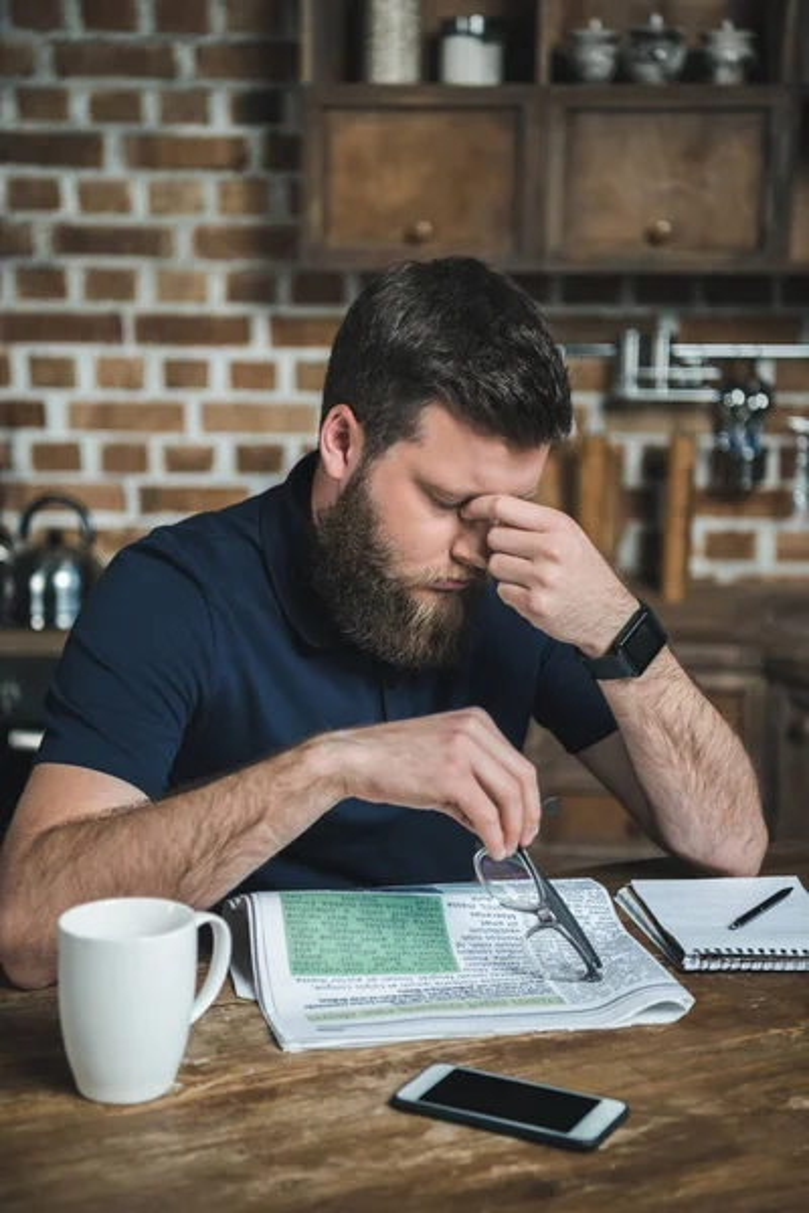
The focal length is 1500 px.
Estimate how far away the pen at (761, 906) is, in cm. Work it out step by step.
Opposite edges: (728, 930), (793, 887)
Actual span parallel to the image plane ≈ 7.0 cm
Span in the image = √((793 - 728)² + (930 - 887)²) = 78 px
Depth = focal length × actual span / span in the image = 1500 × 7.0 / 78 = 134.6 cm
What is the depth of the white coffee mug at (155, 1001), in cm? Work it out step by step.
Opposite edges: (141, 897), (141, 1103)
Actual span parallel to the image plane ≈ 12.8 cm
Span in the image = 1103 - 897 = 206 px
Depth = focal length × actual span / span in the image = 1500 × 12.8 / 206 = 93.2 cm
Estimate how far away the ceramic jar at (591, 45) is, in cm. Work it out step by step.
Opposite edges: (594, 17), (594, 82)
Actual span parallel to the image plane ≈ 12.5 cm
Span in the image = 82 - 17 = 65 px
Depth = focal length × actual span / span in the image = 1500 × 12.5 / 65 = 288.5 cm
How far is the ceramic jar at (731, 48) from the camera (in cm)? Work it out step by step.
Opposite edges: (728, 19), (728, 85)
Actual span parallel to the image plane ≈ 12.8 cm
Span in the image = 85 - 19 = 66 px
Depth = focal length × actual span / span in the image = 1500 × 12.8 / 66 = 290.9 cm
